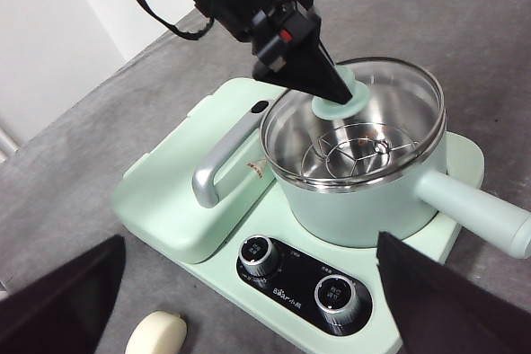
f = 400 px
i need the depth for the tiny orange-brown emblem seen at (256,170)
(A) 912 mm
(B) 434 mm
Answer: B
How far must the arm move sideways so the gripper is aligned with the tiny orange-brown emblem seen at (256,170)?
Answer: right: 6 mm
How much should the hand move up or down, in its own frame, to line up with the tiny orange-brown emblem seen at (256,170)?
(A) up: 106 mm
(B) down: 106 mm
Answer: B
